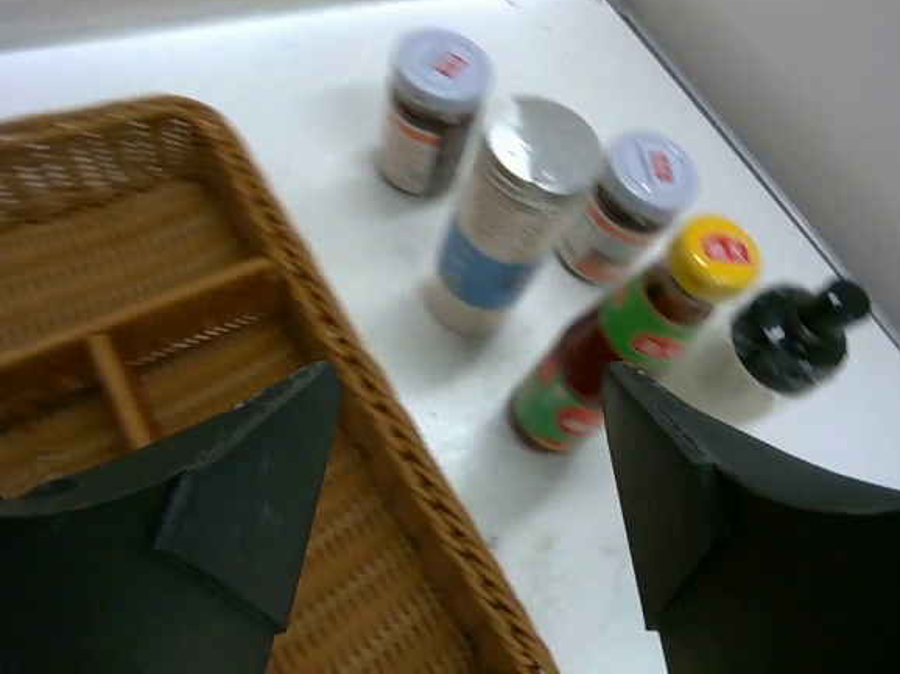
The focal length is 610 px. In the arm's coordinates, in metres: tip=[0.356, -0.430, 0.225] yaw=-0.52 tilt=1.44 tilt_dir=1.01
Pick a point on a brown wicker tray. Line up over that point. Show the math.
Brown wicker tray: at (112, 315)
Going straight down, the gripper lands at: (370, 534)
Offset right in the image ≈ -0.132 m
Offset up in the image ≈ 0.080 m
Image right, in the arm's axes = (cos(yaw), sin(yaw)) = (cos(-0.52), sin(-0.52)) = (0.868, -0.497)
Image up, in the arm's axes = (-sin(yaw), cos(yaw)) = (0.497, 0.868)
Move = offset right × image right + offset up × image up = -0.132 × (0.868, -0.497) + 0.080 × (0.497, 0.868) = (-0.075, 0.135) m
Goal = tip + move = (0.356, -0.430) + (-0.075, 0.135) = (0.281, -0.295) m
Distance to move = √((-0.075)² + 0.135²) = 0.154 m
Lined up already (within 0.02 m)? 0.154 ≥ 0.02, so no
